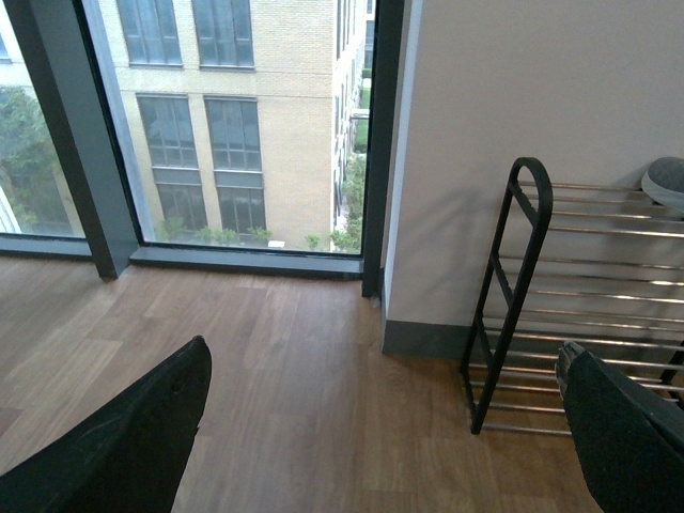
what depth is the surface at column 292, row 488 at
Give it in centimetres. 70.1
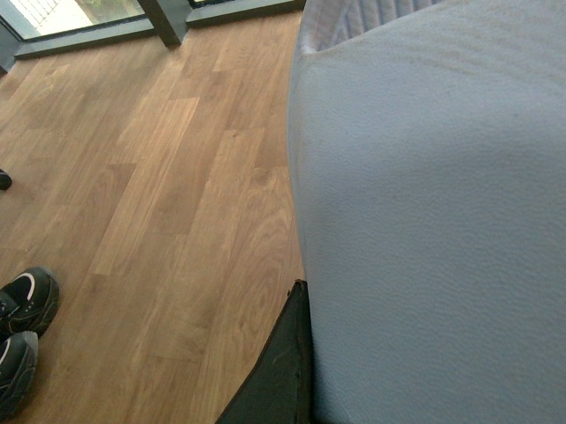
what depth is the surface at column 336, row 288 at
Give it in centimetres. 7.2
